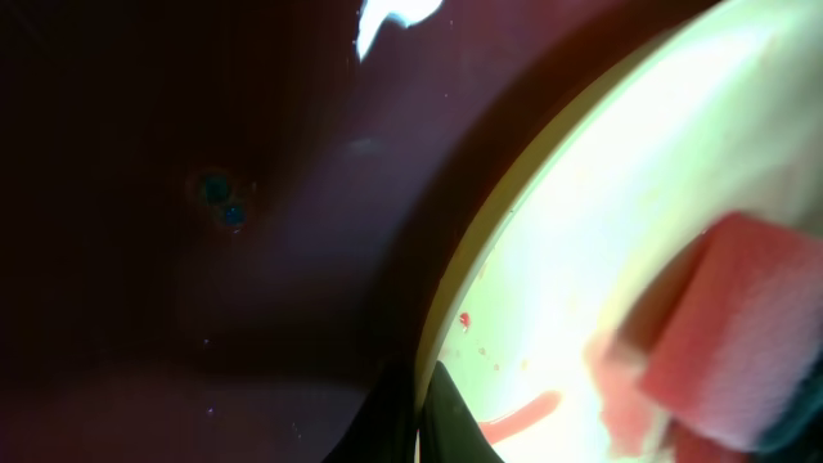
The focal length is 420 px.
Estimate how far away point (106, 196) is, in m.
0.068
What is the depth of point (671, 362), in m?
0.114
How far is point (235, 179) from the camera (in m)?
0.073
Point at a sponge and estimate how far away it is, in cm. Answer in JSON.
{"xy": [736, 353], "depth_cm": 10.5}
